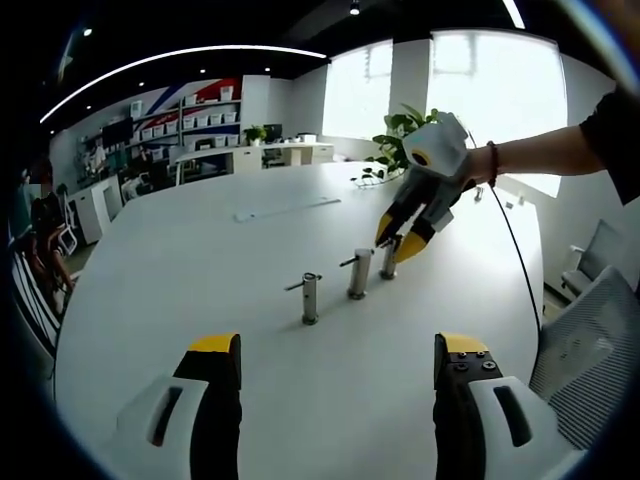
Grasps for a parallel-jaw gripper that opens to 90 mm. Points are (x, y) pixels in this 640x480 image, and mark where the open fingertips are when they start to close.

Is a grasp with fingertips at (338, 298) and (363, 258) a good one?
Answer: Yes

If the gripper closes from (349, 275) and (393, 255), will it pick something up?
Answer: No

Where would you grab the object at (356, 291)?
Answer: [[323, 288], [378, 266]]

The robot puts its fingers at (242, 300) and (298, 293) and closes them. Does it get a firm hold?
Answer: No

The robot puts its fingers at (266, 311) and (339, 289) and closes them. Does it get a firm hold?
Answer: Yes

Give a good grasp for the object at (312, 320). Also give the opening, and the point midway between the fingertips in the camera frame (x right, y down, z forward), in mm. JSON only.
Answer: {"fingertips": [[268, 305], [339, 294]], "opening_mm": 75, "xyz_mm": [-29, 58, 211]}

